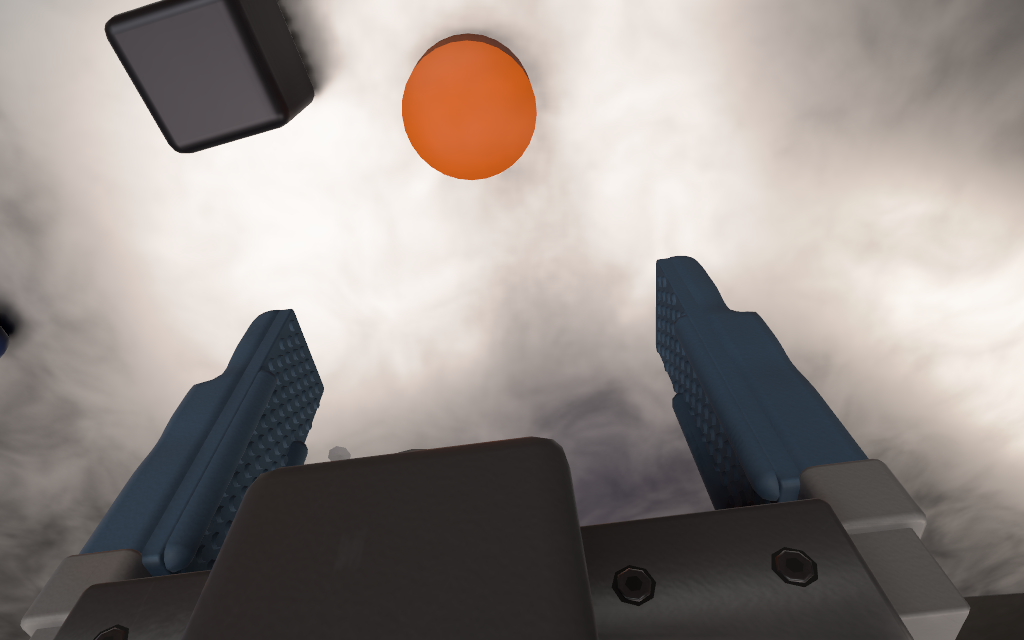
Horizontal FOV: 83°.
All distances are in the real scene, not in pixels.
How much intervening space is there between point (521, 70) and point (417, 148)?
0.176 ft

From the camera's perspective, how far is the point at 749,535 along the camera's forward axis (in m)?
0.068

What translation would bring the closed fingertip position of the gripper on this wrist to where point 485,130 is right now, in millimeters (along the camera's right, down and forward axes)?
(-2, -80, 81)

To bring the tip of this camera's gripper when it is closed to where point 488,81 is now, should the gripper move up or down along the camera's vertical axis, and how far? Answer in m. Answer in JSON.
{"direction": "up", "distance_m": 0.096}

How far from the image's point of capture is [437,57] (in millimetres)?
227

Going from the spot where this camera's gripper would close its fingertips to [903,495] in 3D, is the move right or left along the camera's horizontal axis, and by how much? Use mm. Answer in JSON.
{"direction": "right", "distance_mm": 62}

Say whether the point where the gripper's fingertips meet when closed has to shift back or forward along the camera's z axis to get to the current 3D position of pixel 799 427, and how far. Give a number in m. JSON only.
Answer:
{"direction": "back", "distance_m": 0.065}

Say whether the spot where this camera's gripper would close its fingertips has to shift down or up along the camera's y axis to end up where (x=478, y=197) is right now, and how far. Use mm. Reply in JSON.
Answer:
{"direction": "up", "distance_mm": 63}

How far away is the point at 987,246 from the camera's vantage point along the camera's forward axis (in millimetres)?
317

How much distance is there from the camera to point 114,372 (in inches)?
13.24

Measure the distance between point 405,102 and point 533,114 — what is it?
0.173 feet

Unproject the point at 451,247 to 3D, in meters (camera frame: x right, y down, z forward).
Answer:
(-0.032, -0.038, 0.303)

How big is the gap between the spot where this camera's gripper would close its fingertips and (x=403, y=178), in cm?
15.0

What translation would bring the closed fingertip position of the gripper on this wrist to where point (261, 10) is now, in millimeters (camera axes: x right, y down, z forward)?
(-86, -118, 60)

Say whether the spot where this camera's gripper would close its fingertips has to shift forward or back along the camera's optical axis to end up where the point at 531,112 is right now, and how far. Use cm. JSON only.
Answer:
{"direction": "forward", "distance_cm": 8.2}

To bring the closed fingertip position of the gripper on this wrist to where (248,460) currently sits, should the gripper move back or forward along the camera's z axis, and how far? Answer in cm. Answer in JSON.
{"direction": "back", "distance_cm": 3.9}

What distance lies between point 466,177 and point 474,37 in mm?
56

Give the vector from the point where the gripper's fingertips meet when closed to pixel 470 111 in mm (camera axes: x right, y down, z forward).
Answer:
(-8, -86, 76)

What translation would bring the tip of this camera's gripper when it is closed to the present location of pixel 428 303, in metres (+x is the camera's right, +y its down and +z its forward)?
(-0.038, -0.011, 0.163)

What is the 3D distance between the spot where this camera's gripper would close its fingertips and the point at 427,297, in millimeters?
166
